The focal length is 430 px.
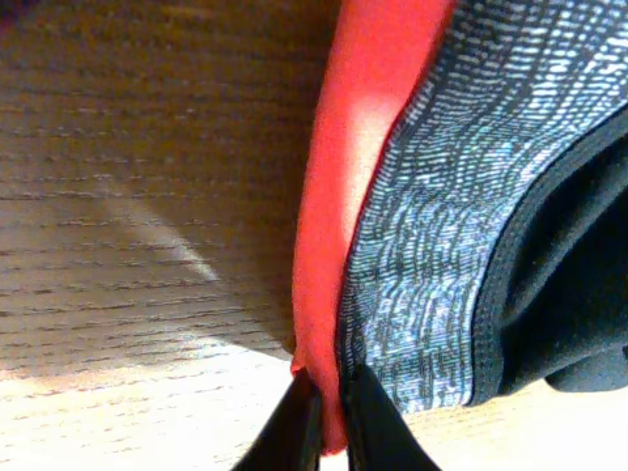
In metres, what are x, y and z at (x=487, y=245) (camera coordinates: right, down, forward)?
(0.039, 0.002, 0.095)

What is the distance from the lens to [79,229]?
0.229 ft

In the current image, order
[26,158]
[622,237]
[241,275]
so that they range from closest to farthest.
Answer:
[26,158] → [241,275] → [622,237]

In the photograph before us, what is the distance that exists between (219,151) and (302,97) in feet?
0.053

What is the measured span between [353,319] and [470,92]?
0.050 meters

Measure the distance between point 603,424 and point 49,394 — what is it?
0.718ft

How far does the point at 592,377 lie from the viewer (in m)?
0.140

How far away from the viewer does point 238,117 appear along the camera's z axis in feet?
0.222

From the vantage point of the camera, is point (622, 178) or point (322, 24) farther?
point (622, 178)

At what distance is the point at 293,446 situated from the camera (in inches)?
2.38

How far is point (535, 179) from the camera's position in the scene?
8.9 centimetres

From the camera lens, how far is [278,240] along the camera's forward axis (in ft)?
0.270

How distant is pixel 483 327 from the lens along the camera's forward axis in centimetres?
10.9

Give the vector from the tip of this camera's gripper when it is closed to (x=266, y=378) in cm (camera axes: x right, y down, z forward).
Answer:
(-1.3, 0.1, 0.7)

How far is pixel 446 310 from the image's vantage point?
0.102 m

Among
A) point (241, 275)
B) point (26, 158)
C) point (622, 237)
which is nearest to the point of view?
point (26, 158)

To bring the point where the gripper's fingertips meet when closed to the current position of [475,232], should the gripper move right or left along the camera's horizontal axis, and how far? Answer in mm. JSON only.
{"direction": "right", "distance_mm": 34}

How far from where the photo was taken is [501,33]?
2.68 inches

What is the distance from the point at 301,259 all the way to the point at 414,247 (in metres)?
0.025

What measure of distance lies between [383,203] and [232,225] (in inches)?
1.12

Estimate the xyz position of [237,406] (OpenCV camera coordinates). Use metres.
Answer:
(-0.019, 0.042, 0.105)

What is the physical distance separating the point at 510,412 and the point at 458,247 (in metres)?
0.095

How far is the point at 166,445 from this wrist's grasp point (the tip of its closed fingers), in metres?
0.043

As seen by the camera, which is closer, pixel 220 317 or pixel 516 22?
pixel 516 22

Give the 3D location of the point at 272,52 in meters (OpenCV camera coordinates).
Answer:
(-0.006, -0.027, 0.064)

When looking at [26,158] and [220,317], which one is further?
[220,317]

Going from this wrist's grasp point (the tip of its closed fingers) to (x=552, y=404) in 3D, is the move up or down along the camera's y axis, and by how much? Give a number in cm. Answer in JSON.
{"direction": "down", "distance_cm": 3.2}
